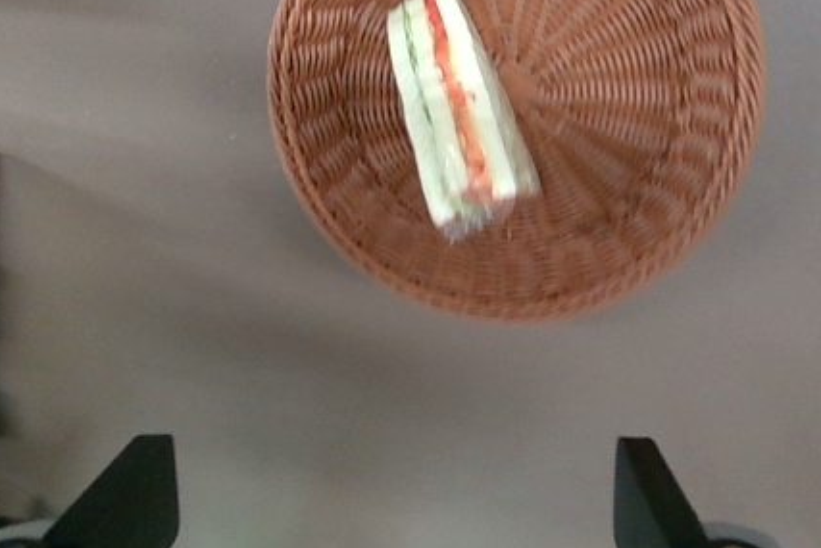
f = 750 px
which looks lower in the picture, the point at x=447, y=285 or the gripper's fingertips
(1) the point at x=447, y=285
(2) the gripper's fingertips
2
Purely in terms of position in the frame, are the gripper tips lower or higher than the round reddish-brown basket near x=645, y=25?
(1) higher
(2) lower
2
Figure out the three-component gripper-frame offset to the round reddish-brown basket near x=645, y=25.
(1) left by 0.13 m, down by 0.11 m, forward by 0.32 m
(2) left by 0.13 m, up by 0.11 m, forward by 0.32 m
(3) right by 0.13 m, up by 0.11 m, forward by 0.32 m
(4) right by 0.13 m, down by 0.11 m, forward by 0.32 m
3
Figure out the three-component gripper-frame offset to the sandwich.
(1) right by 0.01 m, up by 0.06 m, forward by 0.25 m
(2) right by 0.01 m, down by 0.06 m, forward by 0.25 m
1
